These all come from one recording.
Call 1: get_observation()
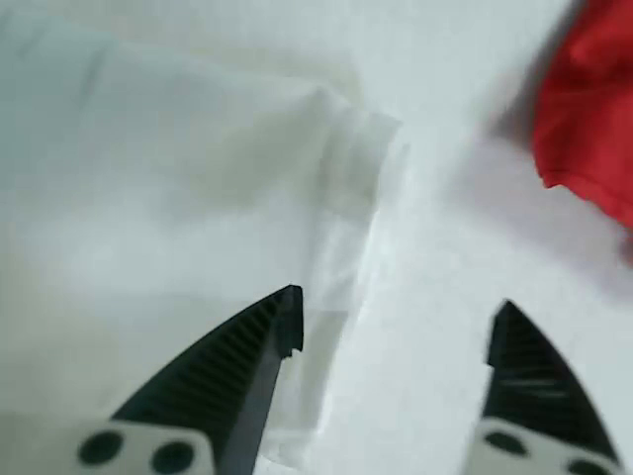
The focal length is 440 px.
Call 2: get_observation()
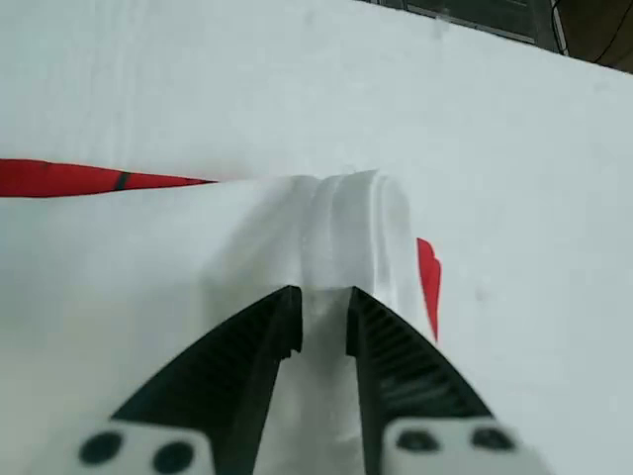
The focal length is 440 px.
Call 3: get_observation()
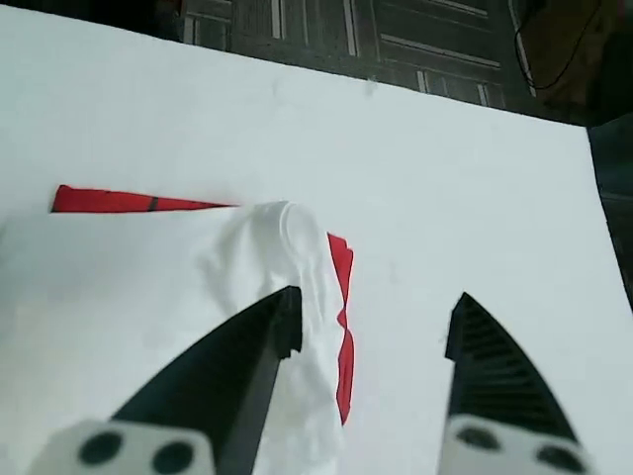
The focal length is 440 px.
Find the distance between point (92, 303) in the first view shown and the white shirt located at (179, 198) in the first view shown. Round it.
6 centimeters
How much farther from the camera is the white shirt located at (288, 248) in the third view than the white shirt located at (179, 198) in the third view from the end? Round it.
5 centimeters
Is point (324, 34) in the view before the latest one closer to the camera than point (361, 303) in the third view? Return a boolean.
True
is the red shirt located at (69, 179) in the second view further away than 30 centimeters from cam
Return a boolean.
False
